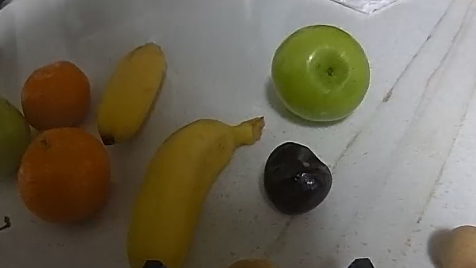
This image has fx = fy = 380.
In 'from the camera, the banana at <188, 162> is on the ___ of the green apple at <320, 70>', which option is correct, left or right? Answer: left
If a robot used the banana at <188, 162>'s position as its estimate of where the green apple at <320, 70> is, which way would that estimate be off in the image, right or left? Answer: left
